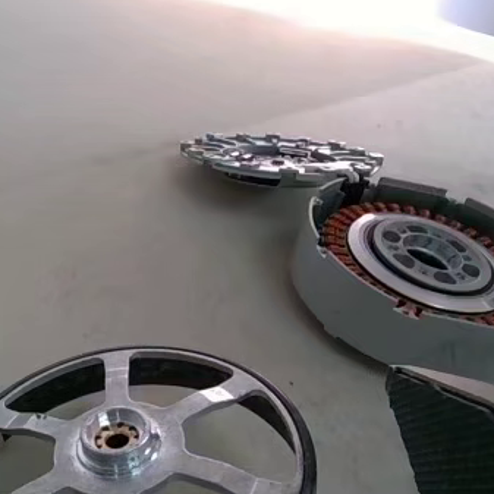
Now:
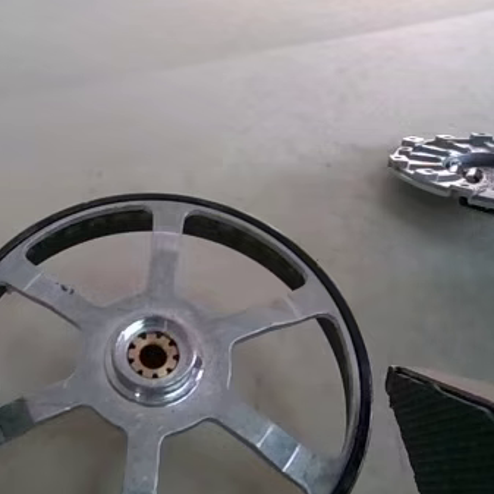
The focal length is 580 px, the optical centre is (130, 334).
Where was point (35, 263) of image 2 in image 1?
moved
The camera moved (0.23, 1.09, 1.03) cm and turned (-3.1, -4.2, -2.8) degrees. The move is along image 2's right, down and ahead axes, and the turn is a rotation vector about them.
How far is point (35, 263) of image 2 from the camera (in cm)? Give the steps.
Match in image 1: it moved, so can't triangulate
Depth ≈ 12.7 cm
